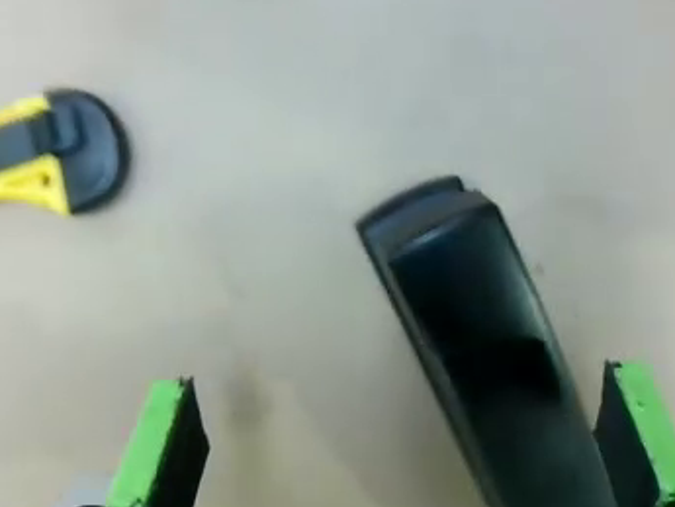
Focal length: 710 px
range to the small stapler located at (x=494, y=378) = 15.2 centimeters
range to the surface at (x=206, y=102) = 20.0 centimeters
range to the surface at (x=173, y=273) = 20.3 centimeters
